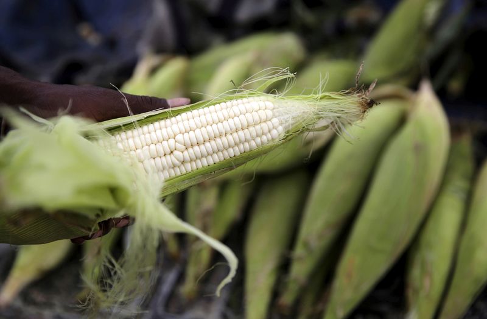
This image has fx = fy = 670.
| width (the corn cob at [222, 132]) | 1.9 in. |
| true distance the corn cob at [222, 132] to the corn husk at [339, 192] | 9.1 in. |
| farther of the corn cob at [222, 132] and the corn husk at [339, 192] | The corn husk. |
